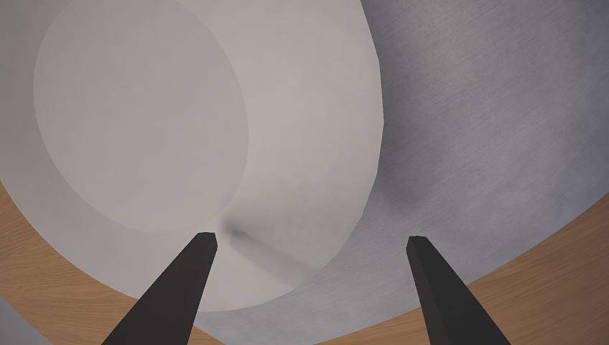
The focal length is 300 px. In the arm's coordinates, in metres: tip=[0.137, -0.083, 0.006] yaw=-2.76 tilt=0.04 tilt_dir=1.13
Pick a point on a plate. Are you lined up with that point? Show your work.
Plate: pixel (191, 135)
Where the gripper would land: (313, 221)
Offset right in the image: about -0.042 m
Offset up in the image: about 0.038 m
Image right, in the arm's axes = (cos(yaw), sin(yaw)) = (cos(-2.76), sin(-2.76)) = (-0.928, -0.372)
Image up, in the arm's axes = (-sin(yaw), cos(yaw)) = (0.372, -0.928)
Move = offset right * image right + offset up * image up = -0.042 * (-0.928, -0.372) + 0.038 * (0.372, -0.928) = (0.053, -0.020) m
New position = tip + move = (0.137, -0.083) + (0.053, -0.020) = (0.190, -0.103) m
Distance to move = sqrt(0.053^2 + (-0.020)^2) = 0.057 m
Lined up (within 0.02 m)? 0.057 >= 0.02, so no
